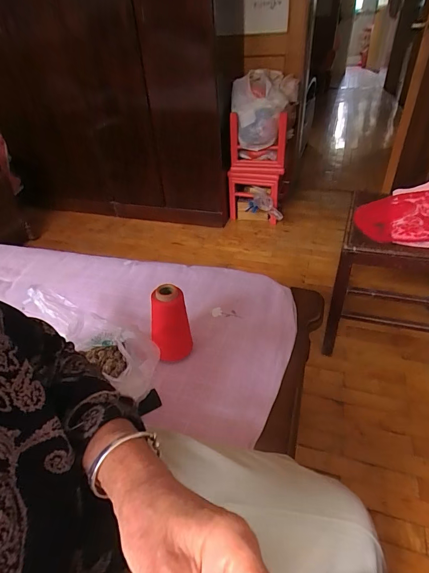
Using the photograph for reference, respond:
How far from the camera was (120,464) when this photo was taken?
0.242 meters

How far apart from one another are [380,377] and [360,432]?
8.59 inches

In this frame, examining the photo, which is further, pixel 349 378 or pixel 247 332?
pixel 349 378

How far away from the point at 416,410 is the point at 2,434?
1.087 metres

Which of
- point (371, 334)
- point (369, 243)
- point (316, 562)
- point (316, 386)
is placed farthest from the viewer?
point (371, 334)

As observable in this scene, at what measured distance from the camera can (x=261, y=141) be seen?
1.516 m

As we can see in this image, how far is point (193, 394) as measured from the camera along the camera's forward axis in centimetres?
60.3

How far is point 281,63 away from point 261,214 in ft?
2.215

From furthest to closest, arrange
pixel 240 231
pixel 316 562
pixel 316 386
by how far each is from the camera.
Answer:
pixel 240 231, pixel 316 386, pixel 316 562

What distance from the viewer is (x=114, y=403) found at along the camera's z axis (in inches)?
12.03

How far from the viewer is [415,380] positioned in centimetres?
105.3

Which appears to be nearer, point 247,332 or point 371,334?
point 247,332

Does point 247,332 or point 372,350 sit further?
point 372,350

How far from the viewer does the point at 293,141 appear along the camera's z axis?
1.575m

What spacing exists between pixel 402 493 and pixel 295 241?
1109 mm

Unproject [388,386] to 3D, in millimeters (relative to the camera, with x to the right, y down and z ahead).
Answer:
(557, 319, 1062)

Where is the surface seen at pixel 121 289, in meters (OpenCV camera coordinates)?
(-0.234, 0.007, 0.836)

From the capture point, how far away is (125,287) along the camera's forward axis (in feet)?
2.762

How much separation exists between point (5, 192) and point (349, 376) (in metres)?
1.674

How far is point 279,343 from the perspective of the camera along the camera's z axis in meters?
0.708

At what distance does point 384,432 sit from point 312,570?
0.712 m

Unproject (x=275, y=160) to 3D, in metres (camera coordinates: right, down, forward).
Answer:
(0.286, -0.594, 1.560)

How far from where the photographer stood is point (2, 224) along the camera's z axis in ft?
4.974
